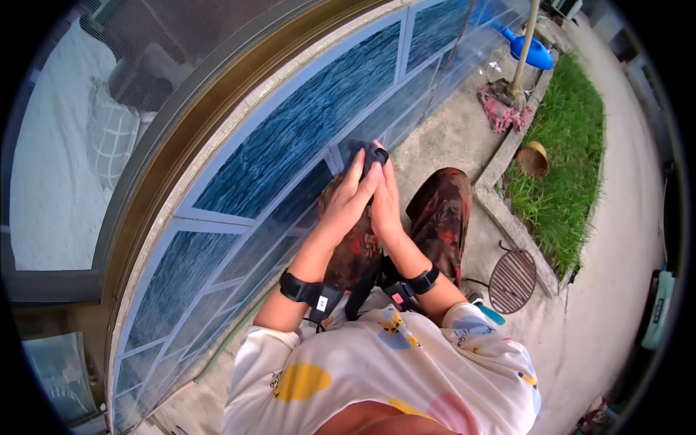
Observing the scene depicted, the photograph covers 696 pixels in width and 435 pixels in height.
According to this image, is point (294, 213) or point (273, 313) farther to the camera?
point (294, 213)

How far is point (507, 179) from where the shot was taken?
0.864 metres

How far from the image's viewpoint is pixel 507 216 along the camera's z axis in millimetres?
758

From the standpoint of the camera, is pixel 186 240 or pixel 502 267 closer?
pixel 186 240

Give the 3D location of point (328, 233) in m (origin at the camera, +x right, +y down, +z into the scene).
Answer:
(-0.017, 0.018, 0.290)

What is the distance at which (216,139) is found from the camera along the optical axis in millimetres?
190

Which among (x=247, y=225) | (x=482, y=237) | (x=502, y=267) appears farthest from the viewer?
(x=482, y=237)

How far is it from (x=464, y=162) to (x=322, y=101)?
0.823m

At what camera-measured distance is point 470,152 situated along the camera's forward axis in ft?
2.778

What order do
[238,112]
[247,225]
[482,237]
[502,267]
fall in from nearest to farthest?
[238,112] → [247,225] → [502,267] → [482,237]

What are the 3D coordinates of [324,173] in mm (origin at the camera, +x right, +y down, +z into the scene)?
(-35, -100, 469)

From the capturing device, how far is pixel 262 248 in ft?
1.687

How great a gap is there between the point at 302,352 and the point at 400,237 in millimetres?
221

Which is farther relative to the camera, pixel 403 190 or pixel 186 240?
pixel 403 190

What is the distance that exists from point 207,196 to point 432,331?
32.6 cm

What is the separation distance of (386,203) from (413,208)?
34.1 cm

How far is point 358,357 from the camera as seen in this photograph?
235 millimetres

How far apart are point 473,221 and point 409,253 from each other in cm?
69.0

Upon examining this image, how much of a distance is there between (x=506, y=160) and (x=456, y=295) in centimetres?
77.6

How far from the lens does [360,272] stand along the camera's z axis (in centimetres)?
49.1

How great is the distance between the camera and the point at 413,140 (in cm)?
88.4

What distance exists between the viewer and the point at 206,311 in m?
0.491

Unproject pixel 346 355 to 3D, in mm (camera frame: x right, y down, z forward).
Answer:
(7, 169, 242)
